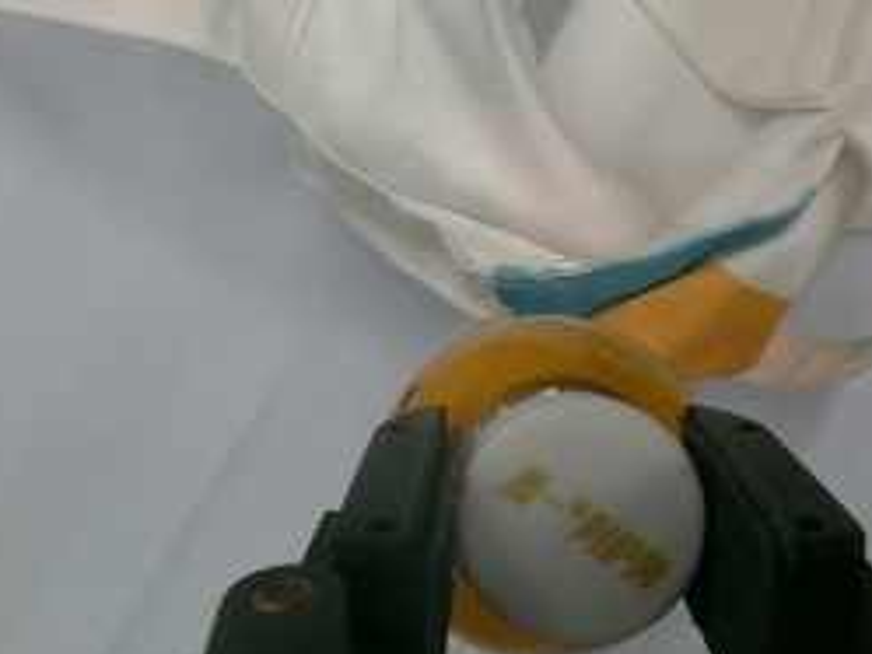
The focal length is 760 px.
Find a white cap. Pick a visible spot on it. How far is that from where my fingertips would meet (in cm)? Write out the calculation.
Where the fingertips would meet: pixel (558, 470), depth ≈ 11.4 cm
White cap: pixel (579, 494), depth ≈ 9.1 cm
Ahead = object depth - fingertip depth = 9.1 - 11.4 = -2.3 cm
Right of the fingertips ≈ 0.1 cm
Down from the fingertips ≈ 0.2 cm
Total distance = sqrt(ahead^2 + right^2 + down^2) = sqrt((-2.3)^2 + 0.1^2 + 0.2^2) = 2.3 cm
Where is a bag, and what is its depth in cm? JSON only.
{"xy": [614, 120], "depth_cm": 29.4}
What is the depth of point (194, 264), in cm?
29.0
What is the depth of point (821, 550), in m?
0.07
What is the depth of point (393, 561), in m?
0.07
